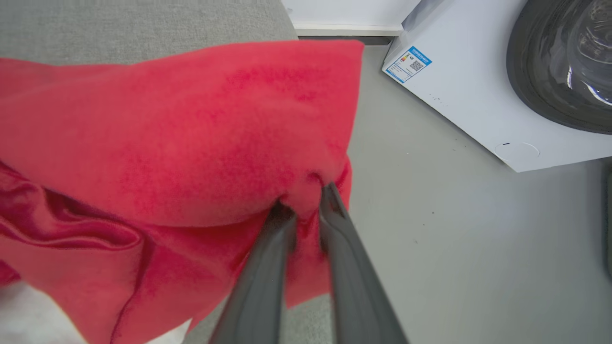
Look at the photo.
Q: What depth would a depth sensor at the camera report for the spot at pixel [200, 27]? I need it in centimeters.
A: 17.4 cm.
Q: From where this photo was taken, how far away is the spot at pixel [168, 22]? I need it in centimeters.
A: 16.5 cm.
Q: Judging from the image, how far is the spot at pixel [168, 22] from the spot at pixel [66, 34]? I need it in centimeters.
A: 6.2 cm.
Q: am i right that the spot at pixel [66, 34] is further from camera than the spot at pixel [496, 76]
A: No.
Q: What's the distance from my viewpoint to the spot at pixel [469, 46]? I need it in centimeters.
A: 47.4 cm.
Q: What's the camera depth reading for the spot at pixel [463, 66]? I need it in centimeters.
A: 50.8 cm.
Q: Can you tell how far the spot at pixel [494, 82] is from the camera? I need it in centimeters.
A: 50.6 cm.
